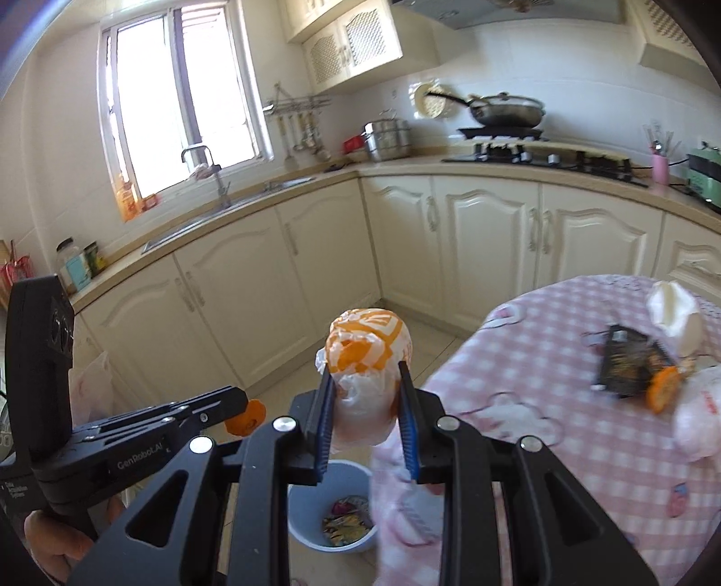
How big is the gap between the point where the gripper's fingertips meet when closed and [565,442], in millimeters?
157

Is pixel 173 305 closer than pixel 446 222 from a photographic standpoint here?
Yes

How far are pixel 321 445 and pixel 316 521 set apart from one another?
789 millimetres

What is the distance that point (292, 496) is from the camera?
54.2cm

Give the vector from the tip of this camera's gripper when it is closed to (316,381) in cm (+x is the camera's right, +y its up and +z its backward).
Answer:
(-21.1, -32.0, -106.5)

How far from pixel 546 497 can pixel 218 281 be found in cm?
104.6

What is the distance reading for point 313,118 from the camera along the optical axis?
1.482 meters

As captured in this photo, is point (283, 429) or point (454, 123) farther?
point (454, 123)

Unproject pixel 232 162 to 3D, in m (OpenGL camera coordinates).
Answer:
(-0.809, 0.863, -1.422)

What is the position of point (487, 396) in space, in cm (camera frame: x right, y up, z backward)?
(9.9, -7.5, -19.6)

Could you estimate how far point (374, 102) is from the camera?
1.485 metres

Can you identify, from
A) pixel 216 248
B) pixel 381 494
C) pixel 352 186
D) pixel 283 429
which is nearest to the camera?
pixel 283 429

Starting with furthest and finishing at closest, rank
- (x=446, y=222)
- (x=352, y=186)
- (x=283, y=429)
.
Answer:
(x=352, y=186) > (x=446, y=222) > (x=283, y=429)

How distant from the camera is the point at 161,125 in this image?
1.004 meters

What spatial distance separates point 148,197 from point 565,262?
183.1cm

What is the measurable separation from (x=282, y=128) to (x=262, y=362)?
4.373ft

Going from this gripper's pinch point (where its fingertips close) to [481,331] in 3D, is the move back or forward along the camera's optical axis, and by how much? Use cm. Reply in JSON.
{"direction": "forward", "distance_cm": 13.3}

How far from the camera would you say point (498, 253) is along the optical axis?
0.876 m

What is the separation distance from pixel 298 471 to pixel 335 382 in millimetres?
47

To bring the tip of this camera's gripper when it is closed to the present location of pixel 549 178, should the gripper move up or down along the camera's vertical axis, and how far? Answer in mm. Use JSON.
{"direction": "up", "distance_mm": 386}

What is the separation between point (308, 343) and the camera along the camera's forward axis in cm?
129.0

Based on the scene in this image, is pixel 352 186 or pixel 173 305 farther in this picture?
pixel 352 186

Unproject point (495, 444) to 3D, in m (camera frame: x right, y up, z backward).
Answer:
(0.039, -0.042, -0.068)

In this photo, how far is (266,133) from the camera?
53.00 inches

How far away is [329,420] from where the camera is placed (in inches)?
3.47

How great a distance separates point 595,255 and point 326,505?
1080mm

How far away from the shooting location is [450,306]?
1.185 metres
